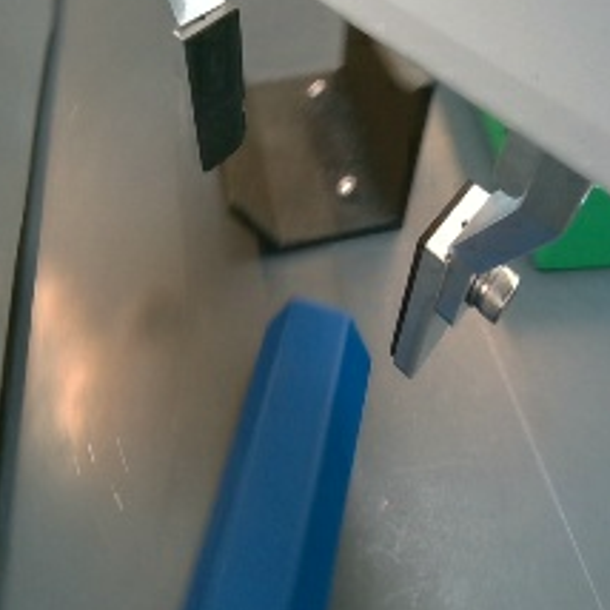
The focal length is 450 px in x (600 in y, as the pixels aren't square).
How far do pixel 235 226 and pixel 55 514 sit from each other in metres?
0.150

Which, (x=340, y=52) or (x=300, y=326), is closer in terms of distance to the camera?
(x=300, y=326)

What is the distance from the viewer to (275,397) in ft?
0.567

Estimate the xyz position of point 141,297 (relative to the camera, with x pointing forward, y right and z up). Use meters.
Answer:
(0.246, -0.092, 0.003)

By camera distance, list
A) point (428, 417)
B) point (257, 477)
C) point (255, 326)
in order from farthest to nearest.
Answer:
point (255, 326) → point (428, 417) → point (257, 477)

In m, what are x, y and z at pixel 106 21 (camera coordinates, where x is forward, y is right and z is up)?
(0.371, -0.168, 0.180)

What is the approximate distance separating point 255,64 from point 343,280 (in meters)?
0.171

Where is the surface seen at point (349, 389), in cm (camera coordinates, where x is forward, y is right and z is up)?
(18.4, 1.8, -2.6)

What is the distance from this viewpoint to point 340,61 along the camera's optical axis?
35.2cm

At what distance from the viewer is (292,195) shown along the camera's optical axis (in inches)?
10.85

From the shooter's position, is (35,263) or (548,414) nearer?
(548,414)

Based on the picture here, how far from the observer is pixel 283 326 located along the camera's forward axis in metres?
0.188

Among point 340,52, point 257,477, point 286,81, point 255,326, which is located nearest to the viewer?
point 257,477

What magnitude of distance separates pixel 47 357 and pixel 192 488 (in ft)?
0.324

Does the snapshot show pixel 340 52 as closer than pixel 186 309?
No

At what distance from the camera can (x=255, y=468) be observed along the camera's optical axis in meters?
0.160

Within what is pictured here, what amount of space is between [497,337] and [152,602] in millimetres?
195

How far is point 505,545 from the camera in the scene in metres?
0.194

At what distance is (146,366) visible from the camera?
0.228m

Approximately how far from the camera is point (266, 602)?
140mm

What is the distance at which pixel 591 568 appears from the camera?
191 millimetres

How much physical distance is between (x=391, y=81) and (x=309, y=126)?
72 mm

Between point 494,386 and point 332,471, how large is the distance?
107mm
